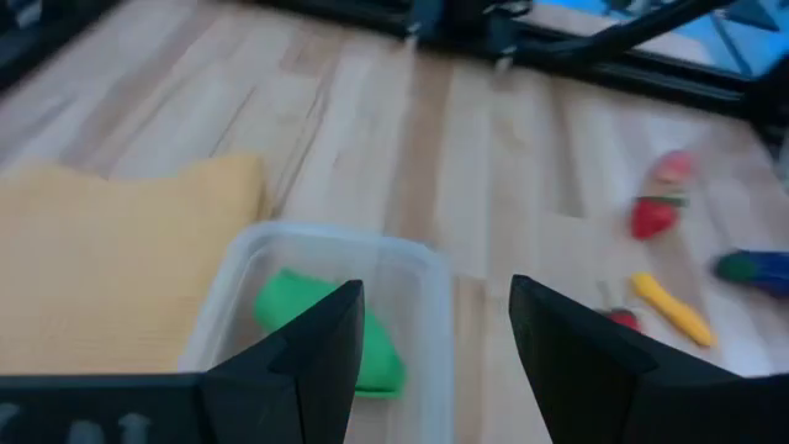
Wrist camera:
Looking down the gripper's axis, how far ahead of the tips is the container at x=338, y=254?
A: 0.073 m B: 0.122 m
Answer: B
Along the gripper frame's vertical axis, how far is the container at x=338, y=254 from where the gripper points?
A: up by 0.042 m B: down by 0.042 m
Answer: B
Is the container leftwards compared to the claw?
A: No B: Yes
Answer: B
